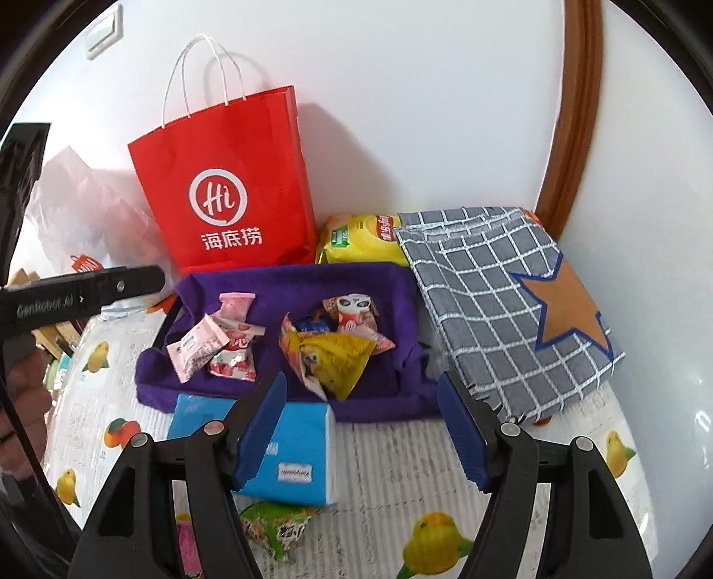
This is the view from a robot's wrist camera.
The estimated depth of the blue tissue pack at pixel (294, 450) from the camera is 18.5 cm.
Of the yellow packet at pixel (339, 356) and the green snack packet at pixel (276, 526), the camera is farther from the yellow packet.
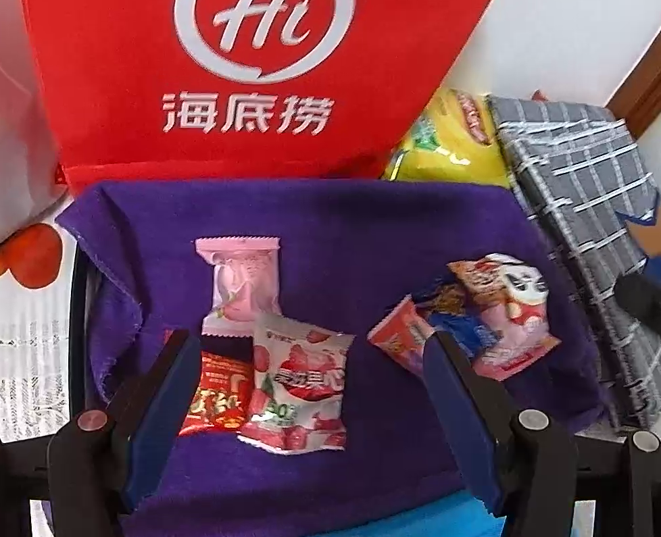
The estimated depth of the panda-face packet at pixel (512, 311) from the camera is 24.6 cm.
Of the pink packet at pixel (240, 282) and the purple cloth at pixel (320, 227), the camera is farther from the purple cloth.
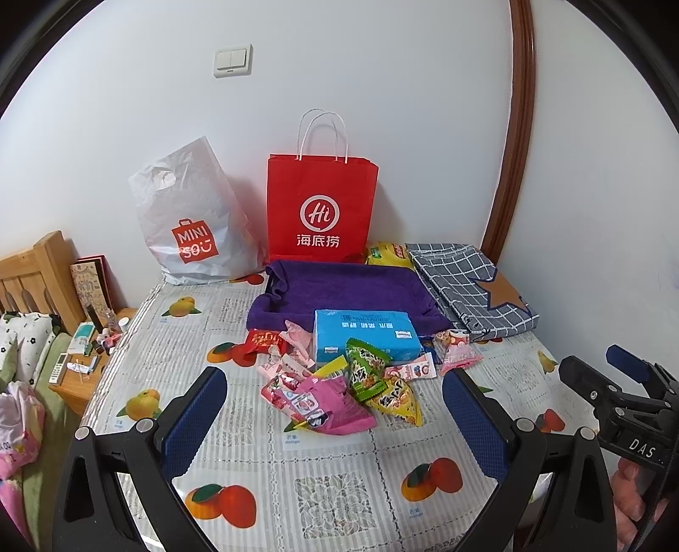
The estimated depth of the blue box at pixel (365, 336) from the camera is 37.1 cm.
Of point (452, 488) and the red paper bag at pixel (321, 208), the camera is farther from the red paper bag at pixel (321, 208).
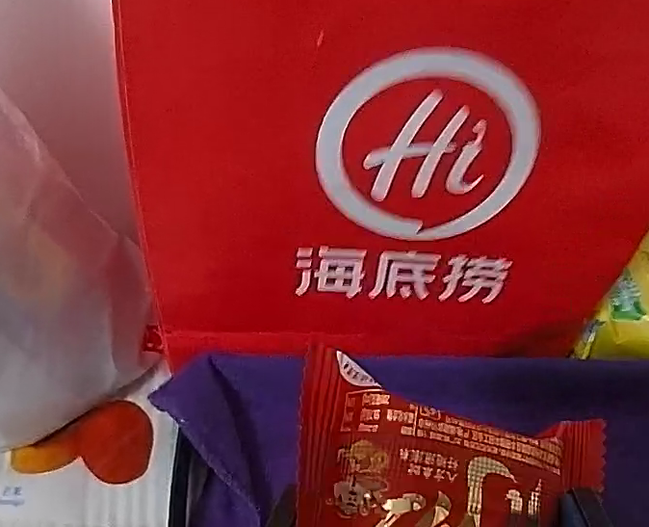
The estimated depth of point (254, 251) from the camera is 25.1 cm.
